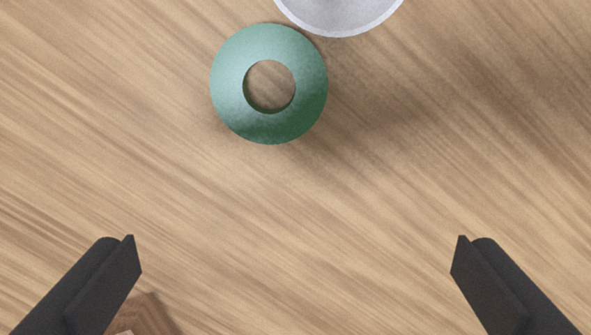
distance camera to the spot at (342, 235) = 25.0 cm
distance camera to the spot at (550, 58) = 21.0 cm
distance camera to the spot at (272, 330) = 28.0 cm
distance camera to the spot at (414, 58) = 20.8 cm
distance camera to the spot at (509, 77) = 21.3 cm
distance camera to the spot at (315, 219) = 24.5 cm
